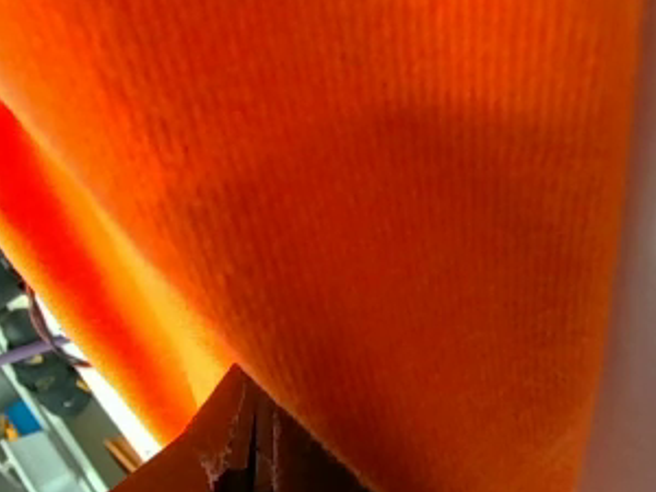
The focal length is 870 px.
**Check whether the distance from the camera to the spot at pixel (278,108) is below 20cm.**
yes

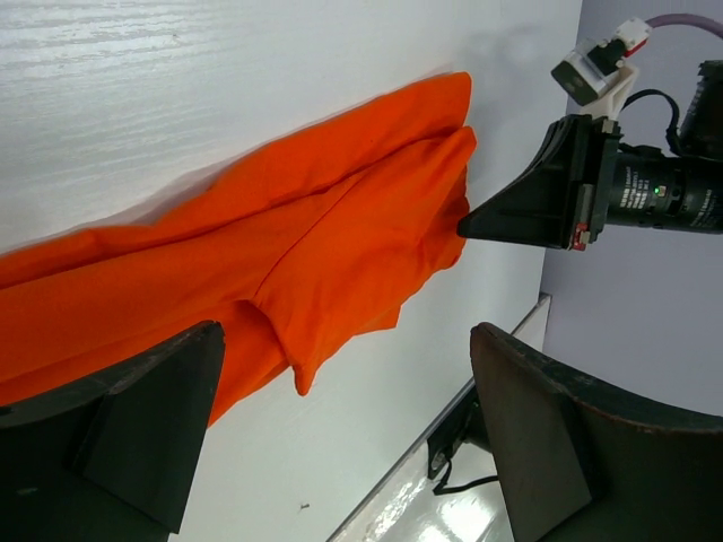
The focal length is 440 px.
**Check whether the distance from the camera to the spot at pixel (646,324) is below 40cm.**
no

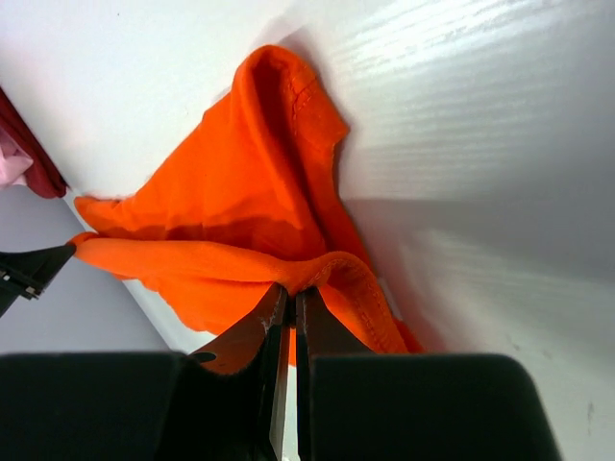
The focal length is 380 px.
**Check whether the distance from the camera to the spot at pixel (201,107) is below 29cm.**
yes

